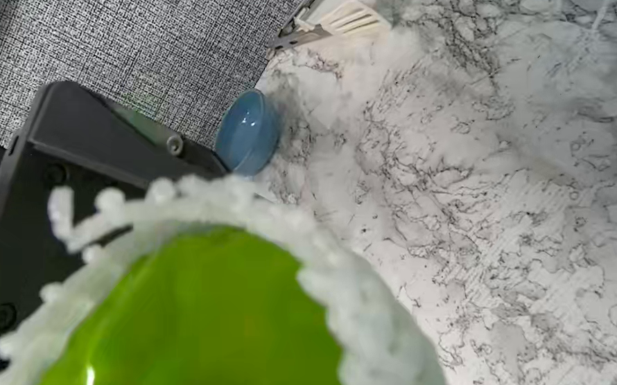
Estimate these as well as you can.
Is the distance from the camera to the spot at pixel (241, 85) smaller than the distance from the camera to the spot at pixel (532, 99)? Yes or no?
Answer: no
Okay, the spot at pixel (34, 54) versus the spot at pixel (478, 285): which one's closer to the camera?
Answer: the spot at pixel (478, 285)
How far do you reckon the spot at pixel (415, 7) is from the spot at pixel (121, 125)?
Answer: 17.0 in
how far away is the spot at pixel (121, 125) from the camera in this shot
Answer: 5.0 in
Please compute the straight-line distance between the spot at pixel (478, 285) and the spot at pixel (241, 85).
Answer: 21.1 in
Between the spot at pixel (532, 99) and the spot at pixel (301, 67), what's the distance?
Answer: 12.9 in
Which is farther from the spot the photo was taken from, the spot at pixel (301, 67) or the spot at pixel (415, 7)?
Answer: the spot at pixel (301, 67)
